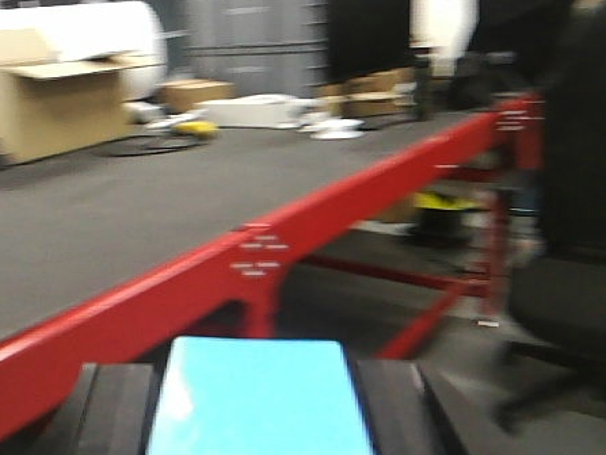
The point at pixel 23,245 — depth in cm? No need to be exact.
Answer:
112
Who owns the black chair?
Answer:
Can't tell from the photo.
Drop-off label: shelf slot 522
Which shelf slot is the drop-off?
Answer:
Slot 522.
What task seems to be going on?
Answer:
Holding or carrying a light-blue object.
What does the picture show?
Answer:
A blurry workshop scene with a long red-framed table with a dark top holding cardboard boxes and other items, a black chair to the right, and a bright light-blue object held in the foreground.
